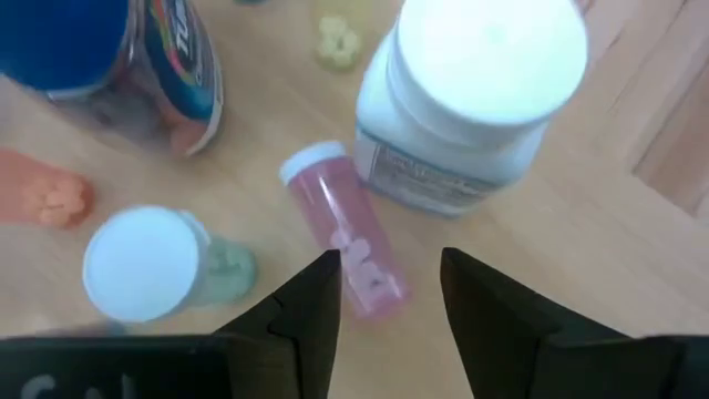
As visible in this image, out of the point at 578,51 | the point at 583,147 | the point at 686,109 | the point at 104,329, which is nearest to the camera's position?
the point at 578,51

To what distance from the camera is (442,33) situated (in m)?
0.070

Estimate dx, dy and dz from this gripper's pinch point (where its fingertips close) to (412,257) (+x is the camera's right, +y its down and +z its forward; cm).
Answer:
(1.2, 0.3, 3.4)

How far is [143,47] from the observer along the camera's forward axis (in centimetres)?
9.2

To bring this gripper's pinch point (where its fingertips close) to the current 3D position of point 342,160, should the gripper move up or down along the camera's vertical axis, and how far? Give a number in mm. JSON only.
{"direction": "up", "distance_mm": 36}

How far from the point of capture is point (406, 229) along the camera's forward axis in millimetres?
146

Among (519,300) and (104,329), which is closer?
(519,300)

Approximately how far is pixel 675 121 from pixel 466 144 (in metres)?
0.216

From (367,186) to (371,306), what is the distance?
0.152 feet

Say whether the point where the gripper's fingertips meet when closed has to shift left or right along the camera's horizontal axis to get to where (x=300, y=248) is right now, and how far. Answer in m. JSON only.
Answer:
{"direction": "left", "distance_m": 0.033}

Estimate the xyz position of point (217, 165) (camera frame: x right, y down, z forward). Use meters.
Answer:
(-0.059, -0.016, 0.149)

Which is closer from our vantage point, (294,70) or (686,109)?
(294,70)

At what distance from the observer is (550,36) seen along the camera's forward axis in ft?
0.228

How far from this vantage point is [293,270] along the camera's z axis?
0.141 m

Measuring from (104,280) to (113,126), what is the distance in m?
0.056

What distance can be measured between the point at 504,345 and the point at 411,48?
6.0cm

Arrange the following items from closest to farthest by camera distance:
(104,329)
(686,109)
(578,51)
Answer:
(578,51), (104,329), (686,109)

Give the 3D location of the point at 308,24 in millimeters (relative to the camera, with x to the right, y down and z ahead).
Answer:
(-23, -82, 165)

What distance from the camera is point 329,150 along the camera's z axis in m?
0.142

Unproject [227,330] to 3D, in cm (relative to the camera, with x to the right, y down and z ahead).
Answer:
(-2.2, 2.1, 6.0)

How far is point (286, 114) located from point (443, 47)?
9.9cm

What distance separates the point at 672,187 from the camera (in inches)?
7.97

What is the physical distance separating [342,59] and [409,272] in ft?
0.307

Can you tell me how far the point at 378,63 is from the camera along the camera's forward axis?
0.089 metres

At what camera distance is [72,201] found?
5.41 inches

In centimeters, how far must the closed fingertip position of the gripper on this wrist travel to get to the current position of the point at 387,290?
3.0
